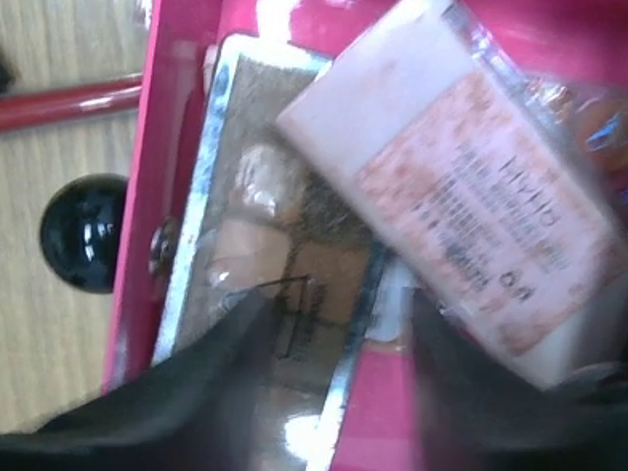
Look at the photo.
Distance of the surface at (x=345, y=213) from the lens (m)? 0.152
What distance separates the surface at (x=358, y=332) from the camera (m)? 0.160
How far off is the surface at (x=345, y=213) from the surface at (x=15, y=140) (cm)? 14.5
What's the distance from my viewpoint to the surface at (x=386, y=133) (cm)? 13.5
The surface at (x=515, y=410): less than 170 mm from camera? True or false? True
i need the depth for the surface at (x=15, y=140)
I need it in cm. 23.4
